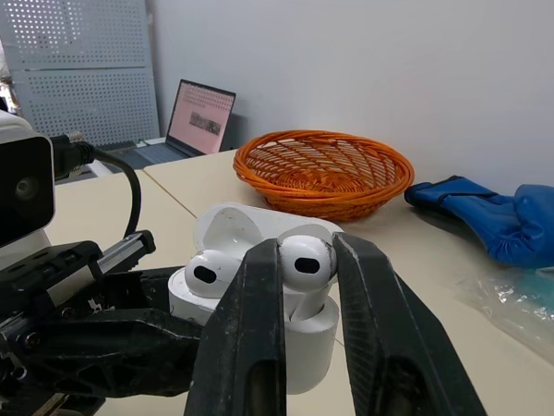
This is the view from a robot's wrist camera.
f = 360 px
(1) In this picture, how far from the camera is pixel x=544, y=33?
Solution: 46.4 centimetres
(2) In this picture, how far from the camera is pixel x=186, y=282?
Solution: 11.5 centimetres
(3) In this picture, how far from the camera is pixel x=90, y=254?
Solution: 13.9 centimetres
(4) In this picture, how far from the camera is pixel x=71, y=403?
Solution: 12.1 centimetres
(5) In this picture, how far from the camera is pixel x=489, y=205?
Solution: 46.5 centimetres
(6) In this picture, how far from the camera is pixel x=549, y=191?
Solution: 40.2 centimetres
(7) I need the actual distance from pixel x=186, y=282 to pixel x=544, y=33, not the on-screen one.
Solution: 57.0 centimetres
(8) is pixel x=324, y=298 closer than 20 centimetres to the camera
(yes/no)
Solution: Yes
